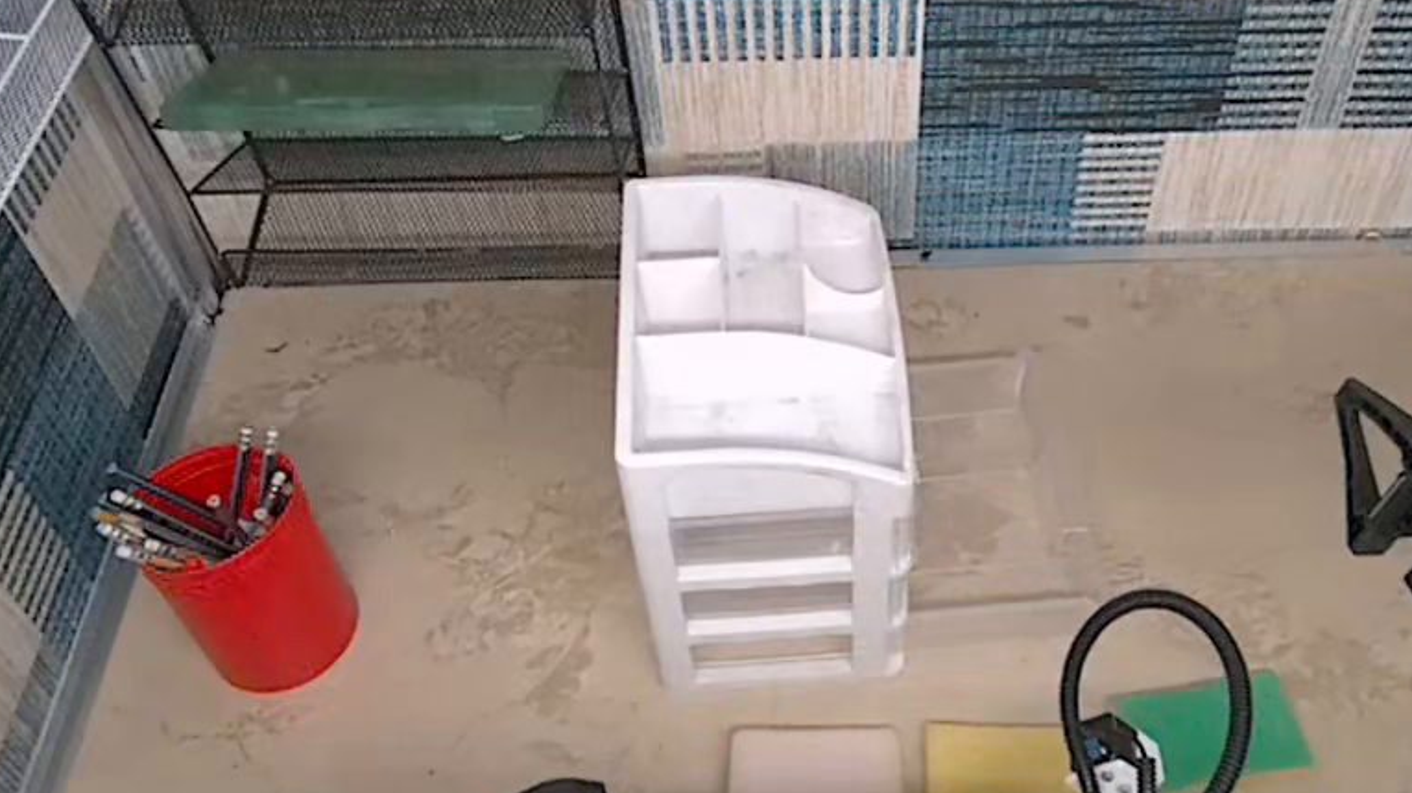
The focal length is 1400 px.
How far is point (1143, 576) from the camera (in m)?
1.03
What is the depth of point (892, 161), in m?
1.20
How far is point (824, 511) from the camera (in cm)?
83.1
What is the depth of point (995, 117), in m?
1.17
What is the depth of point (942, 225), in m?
1.26
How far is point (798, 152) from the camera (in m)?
1.19
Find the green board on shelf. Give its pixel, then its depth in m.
(514, 100), 0.951 m
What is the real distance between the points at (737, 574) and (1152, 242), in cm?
59.6
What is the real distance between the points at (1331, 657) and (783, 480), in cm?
45.2
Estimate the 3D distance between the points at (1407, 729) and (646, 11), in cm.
75.9
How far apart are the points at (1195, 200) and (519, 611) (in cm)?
67.9
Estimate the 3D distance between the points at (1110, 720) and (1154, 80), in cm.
57.9
